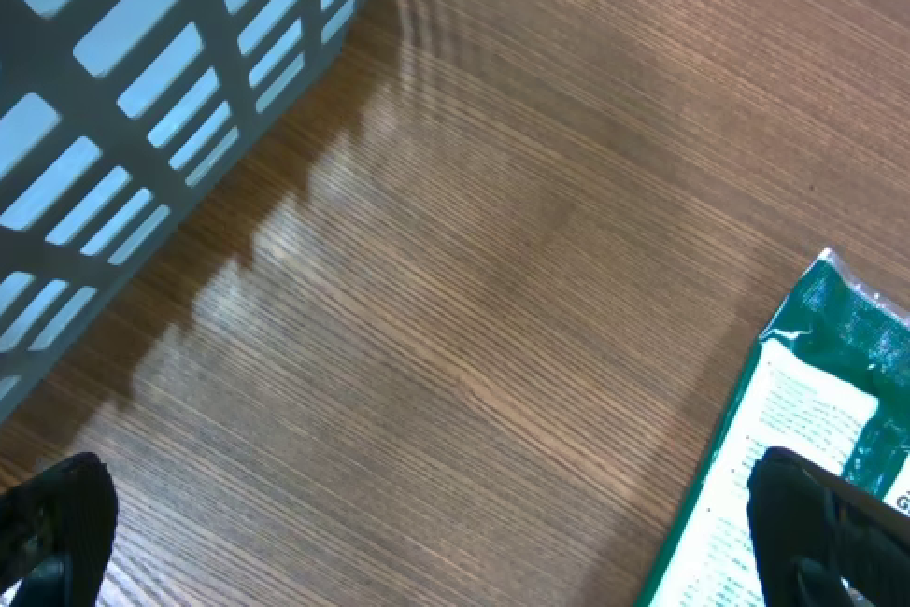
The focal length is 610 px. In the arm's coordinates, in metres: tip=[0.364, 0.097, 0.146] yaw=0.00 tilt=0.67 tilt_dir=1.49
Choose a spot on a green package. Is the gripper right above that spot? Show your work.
Green package: pixel (862, 393)
Going straight down, the gripper lands at: (404, 433)
Offset right in the picture ≈ 0.195 m
Offset up in the picture ≈ 0.019 m
Picture right, in the arm's axes = (cos(yaw), sin(yaw)) = (cos(0.00), sin(0.00)) = (1.000, 0.000)
Picture up, in the arm's axes = (-sin(yaw), cos(yaw)) = (0.000, 1.000)
Move = offset right × picture right + offset up × picture up = 0.195 × (1.000, 0.000) + 0.019 × (0.000, 1.000) = (0.195, 0.019) m
Goal = tip + move = (0.364, 0.097) + (0.195, 0.019) = (0.559, 0.116) m
Length of the move = √(0.195² + 0.019²) = 0.196 m
Lined up (within 0.02 m)? 0.196 ≥ 0.02, so no
